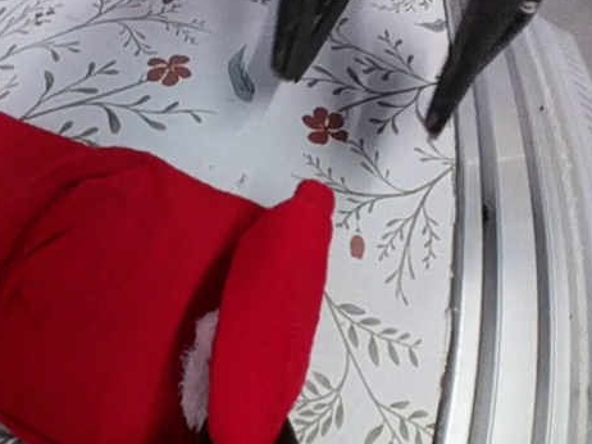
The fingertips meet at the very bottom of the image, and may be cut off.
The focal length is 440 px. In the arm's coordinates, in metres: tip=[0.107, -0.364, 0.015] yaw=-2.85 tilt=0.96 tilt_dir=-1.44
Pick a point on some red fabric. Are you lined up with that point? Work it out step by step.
Red fabric: pixel (37, 268)
Going straight down, the gripper lands at: (247, 433)
Offset right in the picture ≈ -0.055 m
Offset up in the picture ≈ 0.039 m
Picture right, in the arm's axes = (cos(yaw), sin(yaw)) = (cos(-2.85), sin(-2.85)) = (-0.958, -0.287)
Picture up, in the arm's axes = (-sin(yaw), cos(yaw)) = (0.287, -0.958)
Move = offset right * picture right + offset up * picture up = -0.055 * (-0.958, -0.287) + 0.039 * (0.287, -0.958) = (0.064, -0.022) m
Goal = tip + move = (0.107, -0.364) + (0.064, -0.022) = (0.171, -0.386) m
Distance to move = sqrt(0.064^2 + (-0.022)^2) = 0.068 m
Lined up (within 0.02 m)? 0.068 >= 0.02, so no
